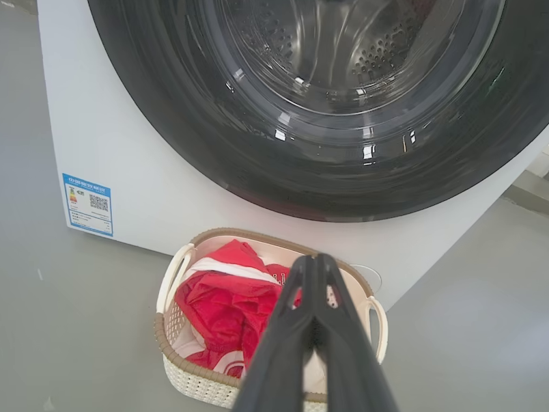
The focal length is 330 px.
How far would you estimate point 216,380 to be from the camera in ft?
1.153

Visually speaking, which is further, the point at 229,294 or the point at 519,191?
the point at 519,191

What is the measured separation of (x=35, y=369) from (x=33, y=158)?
1.511 feet

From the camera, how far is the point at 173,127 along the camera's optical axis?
1.344 ft

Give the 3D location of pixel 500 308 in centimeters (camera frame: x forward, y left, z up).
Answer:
(82.2, -63.1, -28.4)

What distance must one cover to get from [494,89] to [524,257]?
1037 mm

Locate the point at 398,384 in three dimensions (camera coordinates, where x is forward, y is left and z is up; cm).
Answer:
(57.1, -23.3, -33.7)

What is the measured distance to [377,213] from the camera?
1.447 feet

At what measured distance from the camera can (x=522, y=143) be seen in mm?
346

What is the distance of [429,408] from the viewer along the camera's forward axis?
0.551 meters

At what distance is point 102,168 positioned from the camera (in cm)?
51.6

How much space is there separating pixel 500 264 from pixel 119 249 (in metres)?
1.087

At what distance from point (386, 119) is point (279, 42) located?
159mm

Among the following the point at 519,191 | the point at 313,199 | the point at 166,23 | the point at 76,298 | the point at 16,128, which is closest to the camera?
the point at 166,23

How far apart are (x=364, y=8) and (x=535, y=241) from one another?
4.265 feet

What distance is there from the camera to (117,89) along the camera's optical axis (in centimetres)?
43.2

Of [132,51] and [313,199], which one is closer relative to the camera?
[132,51]

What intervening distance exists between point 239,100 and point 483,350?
2.497 feet

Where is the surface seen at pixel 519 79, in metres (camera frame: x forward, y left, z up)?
(0.320, -0.255, 0.134)

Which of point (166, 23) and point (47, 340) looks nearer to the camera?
point (166, 23)

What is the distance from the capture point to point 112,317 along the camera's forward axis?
0.538 meters

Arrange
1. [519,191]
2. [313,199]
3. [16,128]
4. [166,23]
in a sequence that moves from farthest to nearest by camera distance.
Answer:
[519,191] > [16,128] > [313,199] > [166,23]

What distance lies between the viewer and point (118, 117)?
0.457 metres
